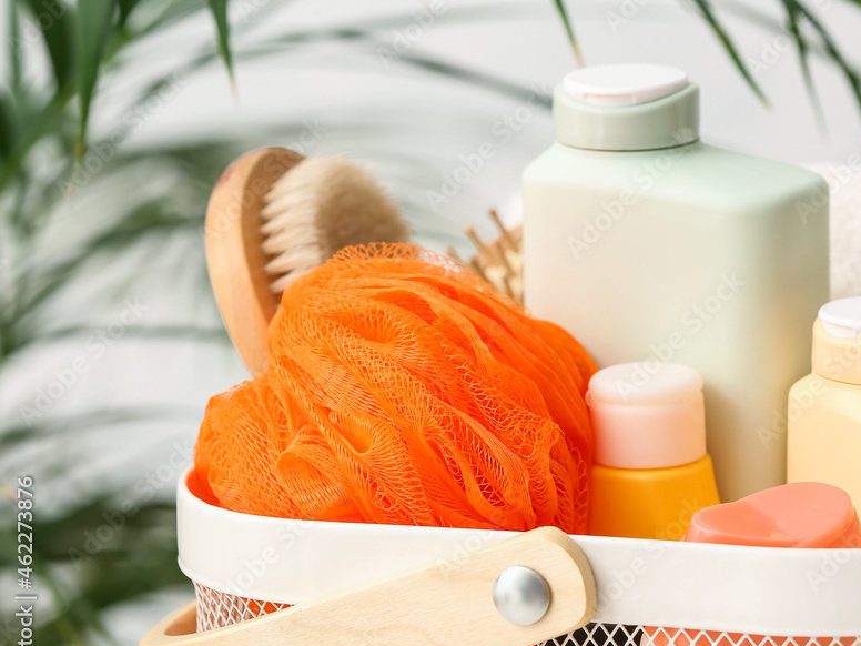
Not the pixel distance, the real one: how far is the mint green bottle at 677,254 from the green bottle white cap at 626,108? (Unit: cm) Answer in JSON. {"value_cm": 4.5}
Of the wooden bath brush at 284,233 and the orange mesh loofah, which lies nearer to the camera? Answer in JSON. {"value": "orange mesh loofah"}
For this image, determine the depth of the mint green bottle at 677,254. (Unit: cm) Answer in JSON. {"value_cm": 43.9}
From where this photo was taken, how far away is the green bottle white cap at 626,108? (Unit: cm) Answer in JSON. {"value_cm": 44.3}
What is the depth value of pixel 654,414? (Unit: cm) Answer in JSON. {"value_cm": 41.6}
What's the camera depth reading for pixel 522,340? (Unit: cm) Answer in JSON. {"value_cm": 41.9}
